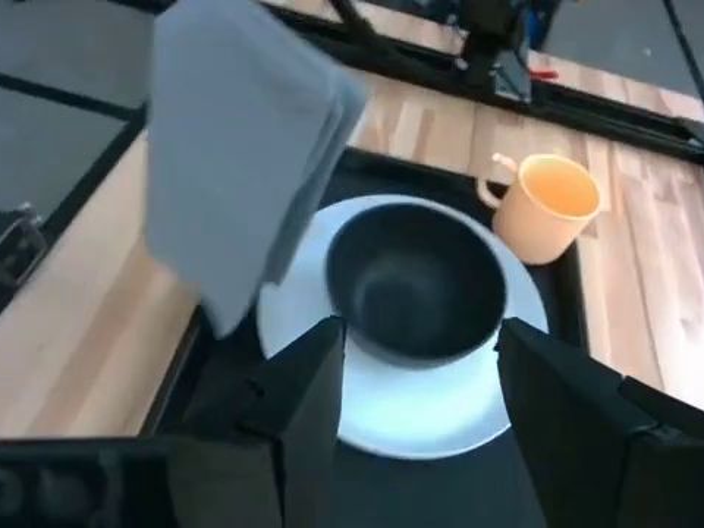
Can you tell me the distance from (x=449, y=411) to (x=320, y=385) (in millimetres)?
340

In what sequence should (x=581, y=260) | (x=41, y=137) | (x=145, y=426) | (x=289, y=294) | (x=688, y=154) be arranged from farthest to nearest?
1. (x=41, y=137)
2. (x=688, y=154)
3. (x=581, y=260)
4. (x=289, y=294)
5. (x=145, y=426)

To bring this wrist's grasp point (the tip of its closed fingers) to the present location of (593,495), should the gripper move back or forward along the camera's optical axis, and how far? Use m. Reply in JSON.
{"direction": "back", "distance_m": 0.041}

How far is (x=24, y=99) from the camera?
5.571 feet

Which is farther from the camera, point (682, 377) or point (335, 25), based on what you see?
point (335, 25)

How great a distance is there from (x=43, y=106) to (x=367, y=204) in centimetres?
166.7

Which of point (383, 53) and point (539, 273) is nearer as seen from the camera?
point (539, 273)

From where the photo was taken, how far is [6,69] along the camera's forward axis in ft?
5.805

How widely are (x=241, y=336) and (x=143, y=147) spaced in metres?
0.257

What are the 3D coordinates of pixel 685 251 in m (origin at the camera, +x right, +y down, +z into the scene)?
(0.408, -0.015, 0.553)

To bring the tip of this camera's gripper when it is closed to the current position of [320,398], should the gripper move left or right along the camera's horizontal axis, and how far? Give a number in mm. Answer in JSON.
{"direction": "left", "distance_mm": 24}

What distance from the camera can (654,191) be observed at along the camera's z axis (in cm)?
61.1

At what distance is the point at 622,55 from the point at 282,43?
9.804 ft

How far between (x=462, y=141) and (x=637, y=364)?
0.335m

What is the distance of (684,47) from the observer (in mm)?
2697

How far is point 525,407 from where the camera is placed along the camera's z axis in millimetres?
89

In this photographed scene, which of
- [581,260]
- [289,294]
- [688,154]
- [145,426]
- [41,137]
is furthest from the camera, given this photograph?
[41,137]

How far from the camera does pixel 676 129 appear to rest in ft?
2.218

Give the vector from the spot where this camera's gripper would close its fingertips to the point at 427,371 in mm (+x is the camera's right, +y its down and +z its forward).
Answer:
(47, 75, 301)

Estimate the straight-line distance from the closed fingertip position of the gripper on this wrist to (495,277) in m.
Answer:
0.305

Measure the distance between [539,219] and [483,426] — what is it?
20.0 cm

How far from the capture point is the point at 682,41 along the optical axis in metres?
2.743

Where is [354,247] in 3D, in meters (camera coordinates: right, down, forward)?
(0.003, -0.015, 0.415)

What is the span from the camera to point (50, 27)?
6.369 feet

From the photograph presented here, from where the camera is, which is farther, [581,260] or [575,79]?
[575,79]

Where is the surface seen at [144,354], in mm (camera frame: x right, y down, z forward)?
(-169, 74, 403)

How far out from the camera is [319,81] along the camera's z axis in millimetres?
203
